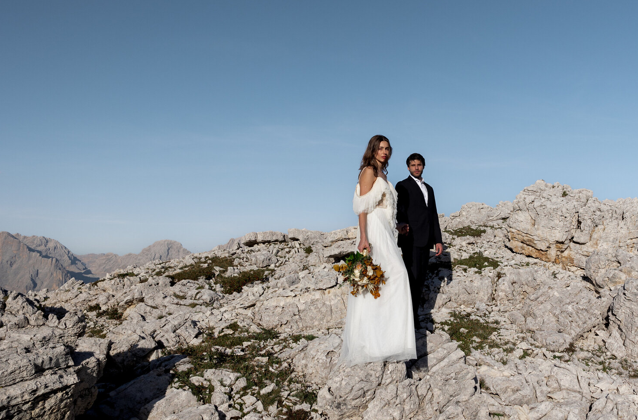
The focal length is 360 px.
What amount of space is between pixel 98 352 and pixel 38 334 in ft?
4.53

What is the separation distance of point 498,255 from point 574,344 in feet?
21.8

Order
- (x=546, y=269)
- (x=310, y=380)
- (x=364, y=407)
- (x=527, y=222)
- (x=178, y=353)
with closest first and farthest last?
(x=364, y=407)
(x=310, y=380)
(x=178, y=353)
(x=546, y=269)
(x=527, y=222)

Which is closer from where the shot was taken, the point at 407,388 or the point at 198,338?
the point at 407,388

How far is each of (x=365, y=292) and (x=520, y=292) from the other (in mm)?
7936

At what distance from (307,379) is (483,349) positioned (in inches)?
184

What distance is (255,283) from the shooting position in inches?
736

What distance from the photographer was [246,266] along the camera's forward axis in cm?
2203

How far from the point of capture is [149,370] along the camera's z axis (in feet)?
34.3

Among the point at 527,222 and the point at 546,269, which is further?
the point at 527,222

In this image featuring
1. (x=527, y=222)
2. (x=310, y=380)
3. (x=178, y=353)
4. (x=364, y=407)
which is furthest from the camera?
(x=527, y=222)

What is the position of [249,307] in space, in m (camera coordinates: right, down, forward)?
(-2.70, 3.80, 14.02)

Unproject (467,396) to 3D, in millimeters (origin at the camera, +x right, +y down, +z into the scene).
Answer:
(3119, 3918, 7599)

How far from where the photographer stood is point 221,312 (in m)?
14.0

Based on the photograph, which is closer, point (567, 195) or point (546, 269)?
point (546, 269)

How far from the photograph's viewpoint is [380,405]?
24.2 ft

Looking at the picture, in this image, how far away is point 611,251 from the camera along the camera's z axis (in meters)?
11.8

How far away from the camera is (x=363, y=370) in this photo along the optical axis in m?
7.52

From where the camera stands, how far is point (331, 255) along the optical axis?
17640 millimetres

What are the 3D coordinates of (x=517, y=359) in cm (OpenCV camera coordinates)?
(493, 372, 901)

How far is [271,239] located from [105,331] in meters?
12.2

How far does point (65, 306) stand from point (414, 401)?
63.2 feet

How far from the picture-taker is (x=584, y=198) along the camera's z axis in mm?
16502
